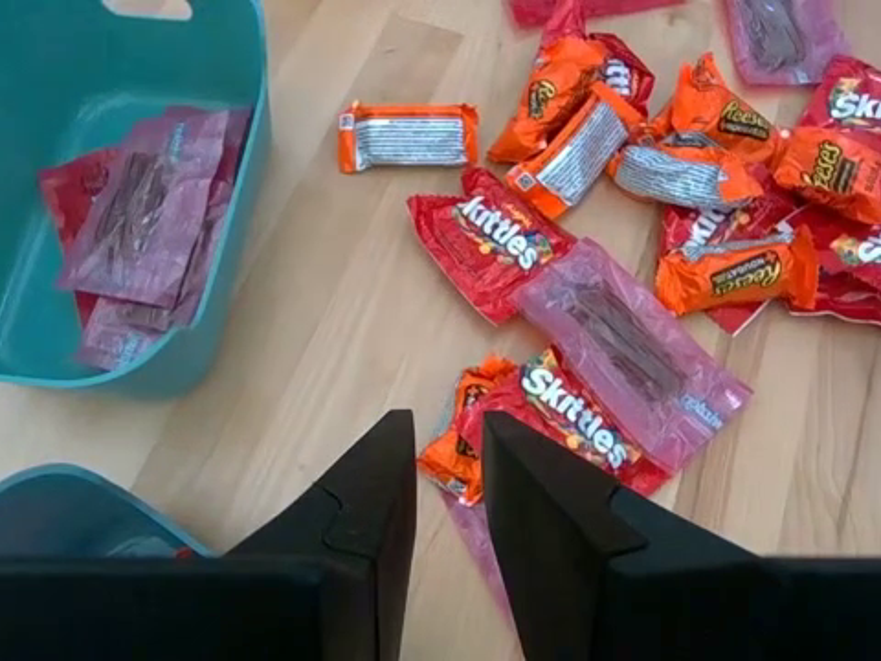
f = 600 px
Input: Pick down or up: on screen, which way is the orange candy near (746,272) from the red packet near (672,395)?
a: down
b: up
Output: b
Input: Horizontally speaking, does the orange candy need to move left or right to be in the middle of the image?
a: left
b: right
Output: a
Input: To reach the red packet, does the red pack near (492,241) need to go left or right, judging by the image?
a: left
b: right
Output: b
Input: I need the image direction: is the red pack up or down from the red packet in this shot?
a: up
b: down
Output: a
